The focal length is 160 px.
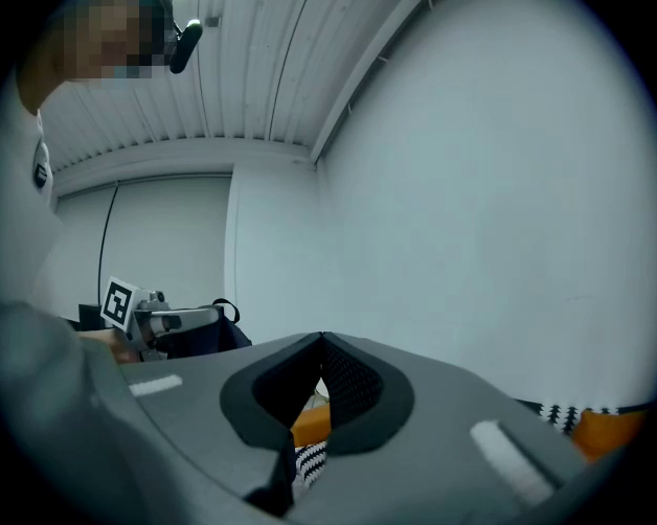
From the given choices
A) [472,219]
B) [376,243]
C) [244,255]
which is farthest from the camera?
[244,255]

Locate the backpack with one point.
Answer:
(208, 334)

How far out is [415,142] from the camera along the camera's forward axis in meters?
0.719

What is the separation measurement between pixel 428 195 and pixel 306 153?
1.722m

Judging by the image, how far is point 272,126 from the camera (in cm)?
141.9

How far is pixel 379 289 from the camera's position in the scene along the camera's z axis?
3.616ft

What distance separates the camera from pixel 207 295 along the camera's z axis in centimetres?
142.4

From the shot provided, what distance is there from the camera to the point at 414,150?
73.8 cm

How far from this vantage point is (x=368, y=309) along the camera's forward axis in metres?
1.207

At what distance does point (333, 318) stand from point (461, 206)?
61.37 inches

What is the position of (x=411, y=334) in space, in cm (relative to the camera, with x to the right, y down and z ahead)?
(50.2, 43.6, 84.9)

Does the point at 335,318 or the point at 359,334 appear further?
the point at 335,318

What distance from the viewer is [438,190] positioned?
65.9 centimetres

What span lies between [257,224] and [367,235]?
3.712ft

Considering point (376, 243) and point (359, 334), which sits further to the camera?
point (359, 334)

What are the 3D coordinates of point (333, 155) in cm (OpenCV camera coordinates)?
(5.6, -124.4, 161.7)

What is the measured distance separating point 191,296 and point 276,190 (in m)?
1.508

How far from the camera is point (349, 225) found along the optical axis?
140.1 centimetres
